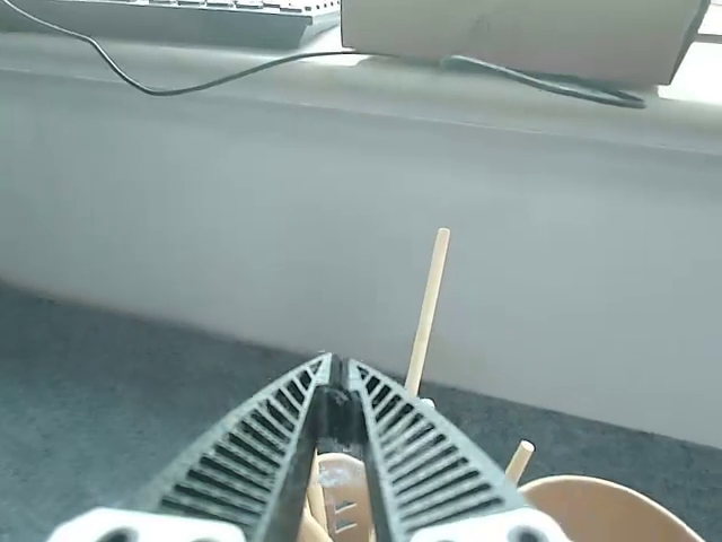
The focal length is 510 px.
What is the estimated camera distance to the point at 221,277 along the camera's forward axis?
0.460 m

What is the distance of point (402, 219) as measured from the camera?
37.0 cm

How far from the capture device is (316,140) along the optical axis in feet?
1.150

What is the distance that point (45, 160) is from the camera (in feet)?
1.452

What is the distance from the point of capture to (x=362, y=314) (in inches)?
17.13

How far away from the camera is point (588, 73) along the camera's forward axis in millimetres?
263

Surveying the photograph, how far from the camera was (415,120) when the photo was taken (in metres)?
0.320

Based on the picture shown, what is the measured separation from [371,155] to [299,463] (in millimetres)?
273

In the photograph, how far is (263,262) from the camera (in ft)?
1.428

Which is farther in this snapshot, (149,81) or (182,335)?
(182,335)

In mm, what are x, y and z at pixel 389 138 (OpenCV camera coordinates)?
(10, -87, 333)

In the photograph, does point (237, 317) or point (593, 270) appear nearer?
point (593, 270)

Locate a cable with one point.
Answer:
[227,77]

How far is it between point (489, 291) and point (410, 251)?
0.067m

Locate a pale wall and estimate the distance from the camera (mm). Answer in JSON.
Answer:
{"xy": [227, 192], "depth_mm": 402}

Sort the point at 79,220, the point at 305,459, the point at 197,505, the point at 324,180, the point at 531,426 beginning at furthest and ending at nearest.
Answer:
the point at 79,220
the point at 531,426
the point at 324,180
the point at 305,459
the point at 197,505

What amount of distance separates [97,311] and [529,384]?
1.448ft

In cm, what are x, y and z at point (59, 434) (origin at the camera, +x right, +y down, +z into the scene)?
(-25.1, 13.0, 40.7)

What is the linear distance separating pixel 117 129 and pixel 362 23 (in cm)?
22.3
